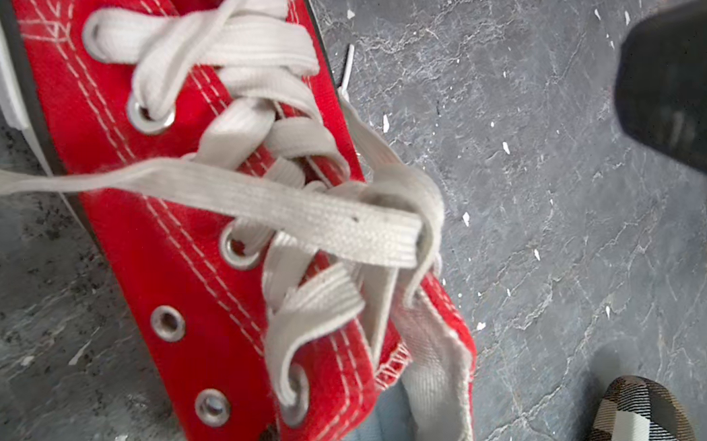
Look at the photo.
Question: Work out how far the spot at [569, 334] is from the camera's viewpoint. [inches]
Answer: 10.7 inches.

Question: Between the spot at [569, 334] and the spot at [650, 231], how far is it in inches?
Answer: 5.1 inches.

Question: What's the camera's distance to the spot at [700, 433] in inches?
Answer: 14.7 inches.

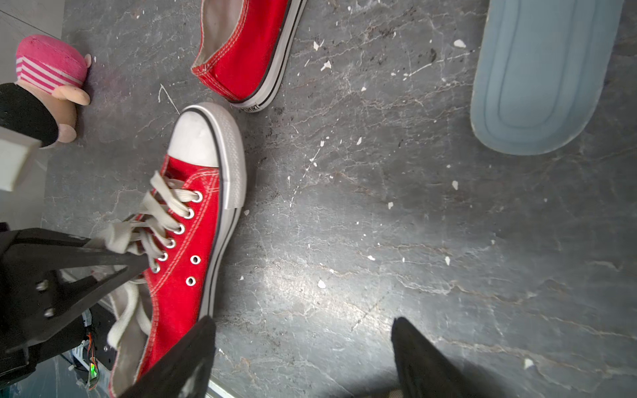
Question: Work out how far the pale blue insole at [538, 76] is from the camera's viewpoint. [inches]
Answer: 6.3 inches.

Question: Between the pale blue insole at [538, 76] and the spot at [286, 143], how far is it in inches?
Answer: 8.2 inches.

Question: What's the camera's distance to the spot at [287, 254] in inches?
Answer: 9.4 inches.

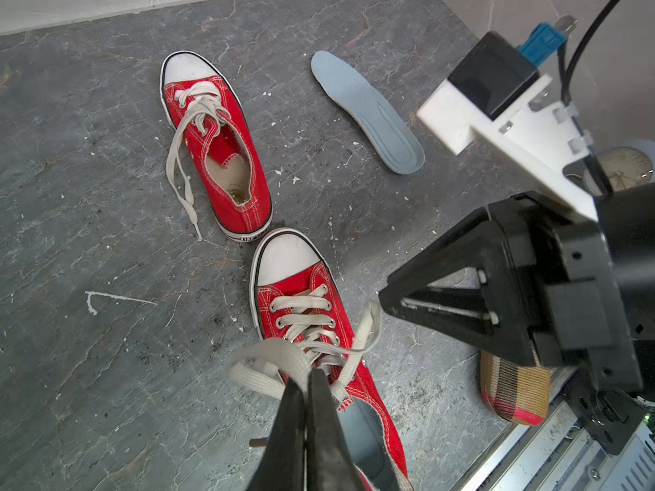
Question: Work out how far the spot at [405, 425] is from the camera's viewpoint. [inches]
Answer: 11.6 inches.

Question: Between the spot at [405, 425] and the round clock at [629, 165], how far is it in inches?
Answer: 17.6 inches.

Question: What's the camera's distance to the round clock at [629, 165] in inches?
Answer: 16.0 inches.

